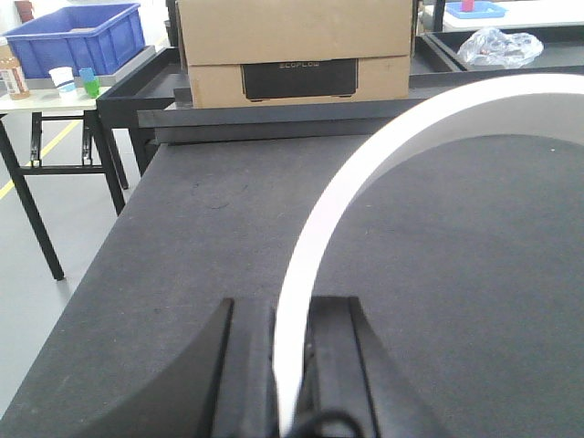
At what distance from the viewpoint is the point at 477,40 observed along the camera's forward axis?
67.62 inches

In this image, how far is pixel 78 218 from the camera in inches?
89.34

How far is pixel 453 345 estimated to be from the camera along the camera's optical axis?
1.644 feet

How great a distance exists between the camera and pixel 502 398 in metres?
0.443

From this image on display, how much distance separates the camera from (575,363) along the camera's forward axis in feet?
1.545

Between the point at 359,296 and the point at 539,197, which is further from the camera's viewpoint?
the point at 539,197

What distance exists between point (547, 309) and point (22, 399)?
1.960 ft

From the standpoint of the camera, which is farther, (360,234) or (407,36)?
(407,36)

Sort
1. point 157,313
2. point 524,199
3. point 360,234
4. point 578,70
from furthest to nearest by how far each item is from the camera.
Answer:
point 578,70 → point 524,199 → point 360,234 → point 157,313

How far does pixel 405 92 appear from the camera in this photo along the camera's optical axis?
0.982 meters

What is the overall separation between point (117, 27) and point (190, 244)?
4.160ft

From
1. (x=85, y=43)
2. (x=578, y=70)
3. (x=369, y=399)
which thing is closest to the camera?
(x=369, y=399)

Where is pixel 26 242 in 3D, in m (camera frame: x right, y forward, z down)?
(-1.144, 2.075, 0.213)

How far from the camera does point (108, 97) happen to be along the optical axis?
144.3 centimetres

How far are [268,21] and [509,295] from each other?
26.46 inches

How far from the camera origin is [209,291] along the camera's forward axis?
60.5cm

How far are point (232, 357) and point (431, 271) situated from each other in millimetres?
572

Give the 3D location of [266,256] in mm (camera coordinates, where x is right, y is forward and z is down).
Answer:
(-17, 662, 90)

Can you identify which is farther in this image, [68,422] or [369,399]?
[68,422]

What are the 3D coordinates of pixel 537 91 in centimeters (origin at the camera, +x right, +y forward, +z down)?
(6.8, 12.1, -2.8)

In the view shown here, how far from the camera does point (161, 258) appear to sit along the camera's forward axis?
67.5cm

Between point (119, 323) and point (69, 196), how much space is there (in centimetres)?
212.3

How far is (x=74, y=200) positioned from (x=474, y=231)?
222.6 centimetres
